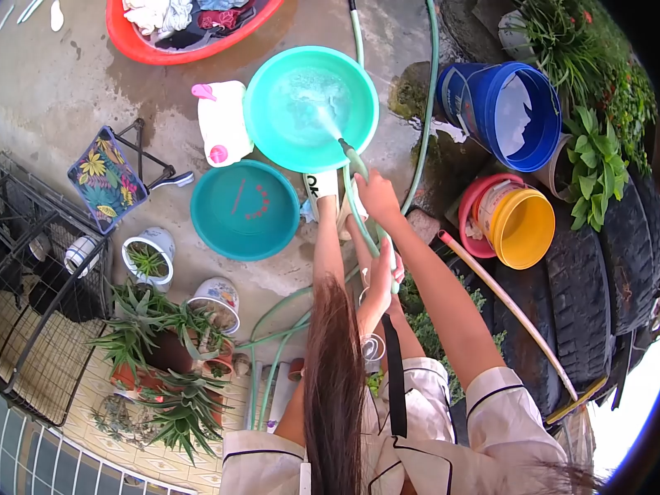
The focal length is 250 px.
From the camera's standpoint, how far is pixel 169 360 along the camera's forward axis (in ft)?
3.192

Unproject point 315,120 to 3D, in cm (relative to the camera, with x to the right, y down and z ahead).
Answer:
(-4.0, -41.8, 75.9)

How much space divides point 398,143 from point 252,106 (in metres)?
0.524

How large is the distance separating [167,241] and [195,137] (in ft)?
1.351

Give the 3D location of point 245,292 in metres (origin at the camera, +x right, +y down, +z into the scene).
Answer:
(-0.372, 0.203, 1.067)

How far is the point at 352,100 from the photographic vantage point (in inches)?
27.97

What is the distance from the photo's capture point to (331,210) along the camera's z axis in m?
0.825

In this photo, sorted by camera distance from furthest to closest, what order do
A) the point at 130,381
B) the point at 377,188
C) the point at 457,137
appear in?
the point at 457,137, the point at 130,381, the point at 377,188

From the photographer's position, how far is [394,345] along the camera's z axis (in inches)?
19.73

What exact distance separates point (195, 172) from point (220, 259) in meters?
0.389

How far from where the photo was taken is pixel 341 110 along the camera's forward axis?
0.747 m

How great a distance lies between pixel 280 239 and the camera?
842 millimetres

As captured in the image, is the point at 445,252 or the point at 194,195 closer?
the point at 194,195

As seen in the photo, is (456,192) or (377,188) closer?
(377,188)

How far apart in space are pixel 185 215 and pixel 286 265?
1.533 ft

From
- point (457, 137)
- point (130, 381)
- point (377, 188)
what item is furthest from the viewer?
point (457, 137)

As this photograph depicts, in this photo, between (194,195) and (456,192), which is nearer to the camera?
(194,195)

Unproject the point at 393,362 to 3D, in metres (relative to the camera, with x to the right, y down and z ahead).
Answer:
(0.131, 0.229, 0.461)

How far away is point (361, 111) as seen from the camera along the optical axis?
709mm

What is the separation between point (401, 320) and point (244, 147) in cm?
62.8

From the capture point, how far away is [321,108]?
29.28 inches

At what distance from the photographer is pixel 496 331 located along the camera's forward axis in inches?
33.27

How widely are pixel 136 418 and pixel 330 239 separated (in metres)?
1.200
